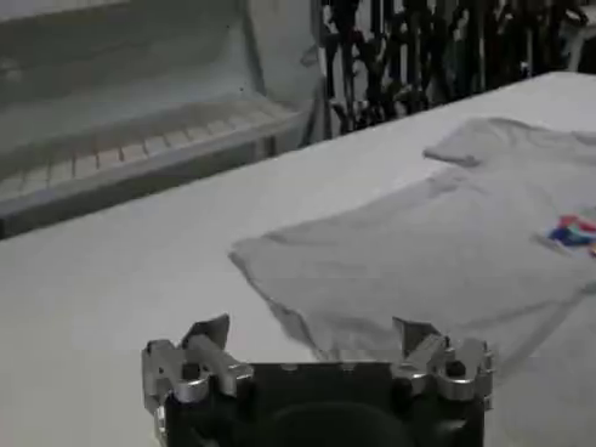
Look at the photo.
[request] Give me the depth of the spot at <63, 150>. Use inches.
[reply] approximately 43.7 in
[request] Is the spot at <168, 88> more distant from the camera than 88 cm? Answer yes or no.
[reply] yes
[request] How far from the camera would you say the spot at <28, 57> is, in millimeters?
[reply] approximately 1075 mm
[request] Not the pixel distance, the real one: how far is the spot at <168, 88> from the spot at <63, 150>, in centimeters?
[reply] approximately 36.9 cm
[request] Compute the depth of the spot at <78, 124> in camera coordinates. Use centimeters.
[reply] approximately 119.5 cm
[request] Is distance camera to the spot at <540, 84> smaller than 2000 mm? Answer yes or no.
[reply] yes
